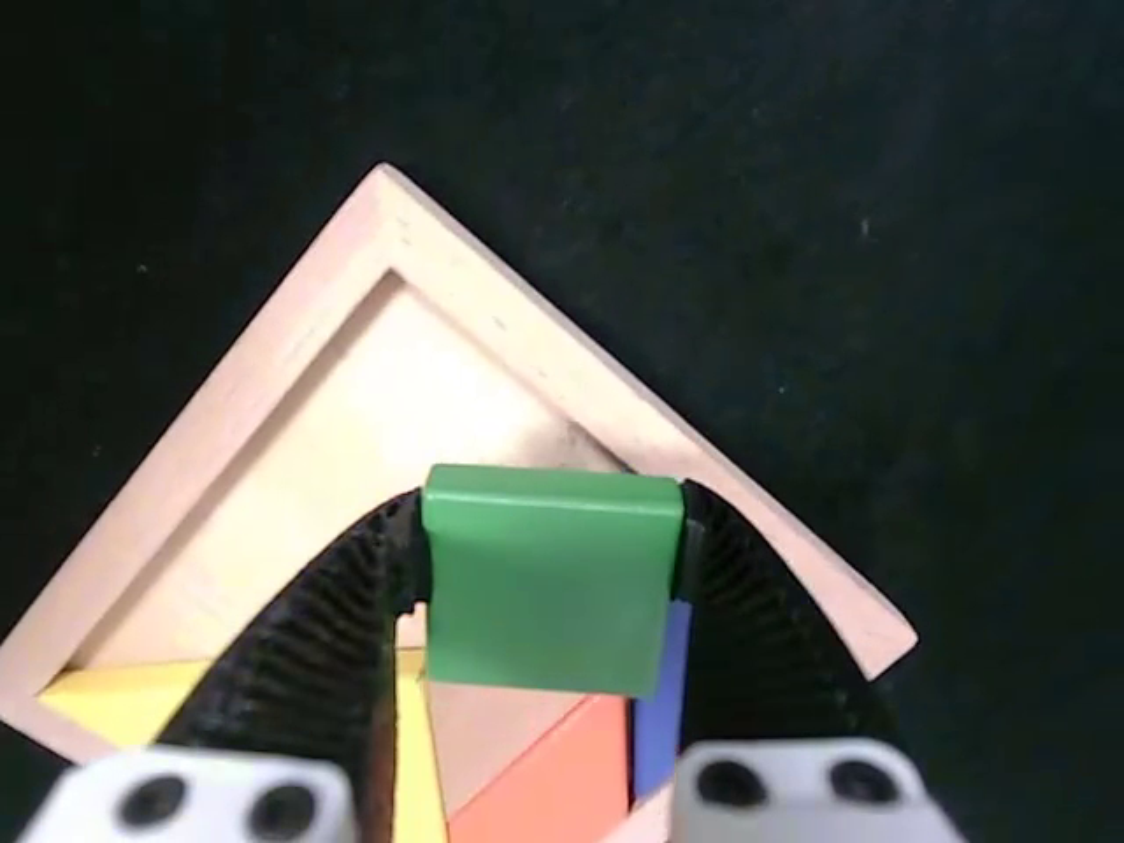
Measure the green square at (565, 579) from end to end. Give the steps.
Physical size ~ 3.5 cm
Edges: (433, 570), (668, 587)
Size in pixels = sqrt((668 - 433)**2 + (587 - 570)**2) = 236 px
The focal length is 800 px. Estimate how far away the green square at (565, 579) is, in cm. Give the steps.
Distance = focal length * physical size / size in pixels = 800 * 3.5 / 236 = 11.9 cm
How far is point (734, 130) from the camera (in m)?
0.125
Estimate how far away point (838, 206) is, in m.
0.129
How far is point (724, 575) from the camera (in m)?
0.107
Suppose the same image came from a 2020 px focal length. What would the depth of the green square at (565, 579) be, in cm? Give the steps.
Distance = focal length * physical size / size in pixels = 2020 * 3.5 / 236 = 30.0 cm
